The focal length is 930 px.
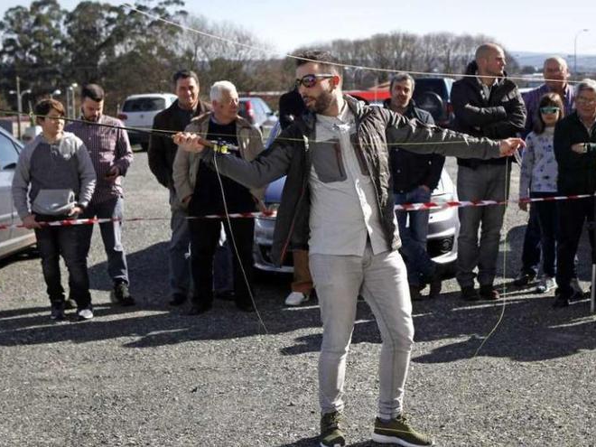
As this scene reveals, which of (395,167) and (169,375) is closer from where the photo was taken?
(169,375)

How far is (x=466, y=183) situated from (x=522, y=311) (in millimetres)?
1225

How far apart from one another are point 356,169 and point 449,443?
150 centimetres

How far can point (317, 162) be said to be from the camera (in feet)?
15.4

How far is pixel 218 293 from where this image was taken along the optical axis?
28.0ft

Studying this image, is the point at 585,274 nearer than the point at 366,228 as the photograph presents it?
No

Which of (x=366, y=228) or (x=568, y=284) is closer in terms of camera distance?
(x=366, y=228)

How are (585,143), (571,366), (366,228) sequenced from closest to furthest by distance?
(366,228) → (571,366) → (585,143)

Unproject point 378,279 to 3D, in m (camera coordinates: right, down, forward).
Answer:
(0.41, 0.28, 4.70)

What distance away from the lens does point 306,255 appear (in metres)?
8.46

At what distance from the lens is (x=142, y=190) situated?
18698 mm

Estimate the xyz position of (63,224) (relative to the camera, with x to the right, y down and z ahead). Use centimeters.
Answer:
(-196, 1, 784)

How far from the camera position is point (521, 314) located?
25.0 ft

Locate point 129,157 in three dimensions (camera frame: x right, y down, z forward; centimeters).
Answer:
(-154, -60, 856)

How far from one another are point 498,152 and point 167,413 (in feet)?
7.85

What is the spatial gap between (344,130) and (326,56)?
38 centimetres

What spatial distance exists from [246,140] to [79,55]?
3434cm

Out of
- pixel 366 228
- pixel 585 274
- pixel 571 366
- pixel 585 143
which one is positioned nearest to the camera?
pixel 366 228

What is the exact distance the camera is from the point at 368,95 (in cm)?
1924

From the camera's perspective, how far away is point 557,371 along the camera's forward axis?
599cm

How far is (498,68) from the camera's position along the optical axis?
7918 mm

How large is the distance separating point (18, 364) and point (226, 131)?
2.50 m

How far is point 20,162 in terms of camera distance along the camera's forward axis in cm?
788
